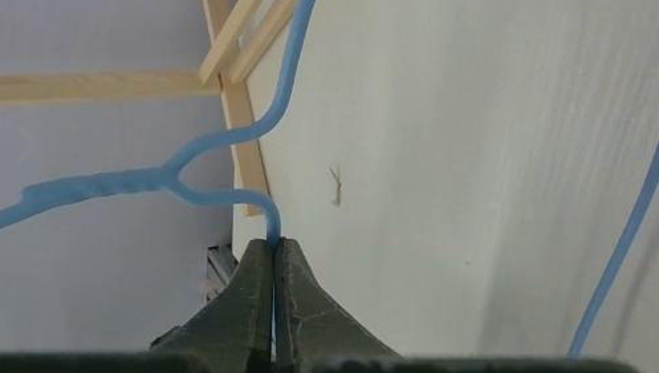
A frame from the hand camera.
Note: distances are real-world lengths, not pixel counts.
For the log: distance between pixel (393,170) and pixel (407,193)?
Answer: 2.0 cm.
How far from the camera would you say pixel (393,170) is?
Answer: 36.4 cm.
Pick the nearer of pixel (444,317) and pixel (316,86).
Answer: Pixel (444,317).
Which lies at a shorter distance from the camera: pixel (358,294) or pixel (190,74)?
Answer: Pixel (358,294).
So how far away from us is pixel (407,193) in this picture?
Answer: 35.2 cm.
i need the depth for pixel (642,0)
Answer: 21.8 cm.
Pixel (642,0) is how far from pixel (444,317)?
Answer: 19.2 cm.
